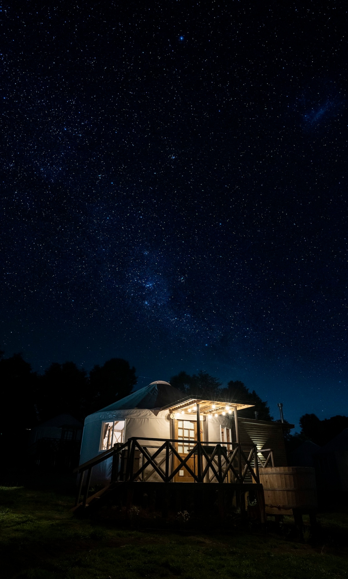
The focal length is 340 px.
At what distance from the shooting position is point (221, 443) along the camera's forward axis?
33.2 feet

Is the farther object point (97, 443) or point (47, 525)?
point (97, 443)

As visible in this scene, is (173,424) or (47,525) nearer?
(47,525)

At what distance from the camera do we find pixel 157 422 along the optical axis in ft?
44.8

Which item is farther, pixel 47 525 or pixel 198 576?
pixel 47 525

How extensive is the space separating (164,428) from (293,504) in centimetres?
637

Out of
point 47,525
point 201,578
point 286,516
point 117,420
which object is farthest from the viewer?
point 117,420

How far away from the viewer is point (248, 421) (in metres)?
16.7

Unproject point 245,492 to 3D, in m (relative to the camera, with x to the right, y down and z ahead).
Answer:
(2.04, 5.79, 9.67)

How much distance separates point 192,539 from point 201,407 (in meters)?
5.51

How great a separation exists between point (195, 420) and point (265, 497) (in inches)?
200

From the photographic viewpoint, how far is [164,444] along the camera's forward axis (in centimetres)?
992

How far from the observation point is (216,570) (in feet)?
16.7

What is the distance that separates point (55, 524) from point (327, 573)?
17.9ft

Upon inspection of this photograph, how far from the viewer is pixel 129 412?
14.0 m

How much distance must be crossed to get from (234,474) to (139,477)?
352 centimetres

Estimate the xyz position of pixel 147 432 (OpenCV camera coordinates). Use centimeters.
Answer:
(-105, 570, 1351)

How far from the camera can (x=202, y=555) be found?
5.77 meters

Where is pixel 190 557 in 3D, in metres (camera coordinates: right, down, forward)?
(0.27, 4.40, 5.58)

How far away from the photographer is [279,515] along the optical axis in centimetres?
869

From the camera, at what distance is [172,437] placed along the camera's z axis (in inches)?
516

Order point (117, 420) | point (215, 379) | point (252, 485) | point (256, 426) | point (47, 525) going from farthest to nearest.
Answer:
point (215, 379) → point (256, 426) → point (117, 420) → point (252, 485) → point (47, 525)

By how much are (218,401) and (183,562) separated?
5.97m
